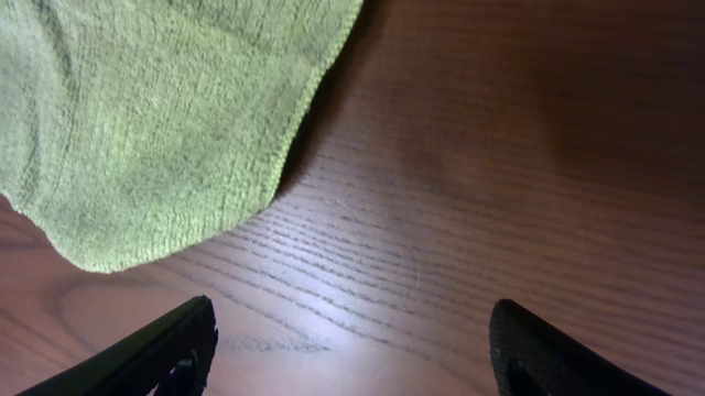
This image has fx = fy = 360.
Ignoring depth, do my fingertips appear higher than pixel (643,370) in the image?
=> Yes.
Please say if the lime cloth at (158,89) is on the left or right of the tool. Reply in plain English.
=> Left, as far as I can tell.
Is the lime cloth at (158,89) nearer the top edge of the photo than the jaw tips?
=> Yes.
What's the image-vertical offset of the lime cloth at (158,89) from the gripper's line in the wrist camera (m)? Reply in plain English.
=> That's 0.046 m up, gripper frame.
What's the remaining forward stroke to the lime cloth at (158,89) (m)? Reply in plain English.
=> That'd be 0.111 m.
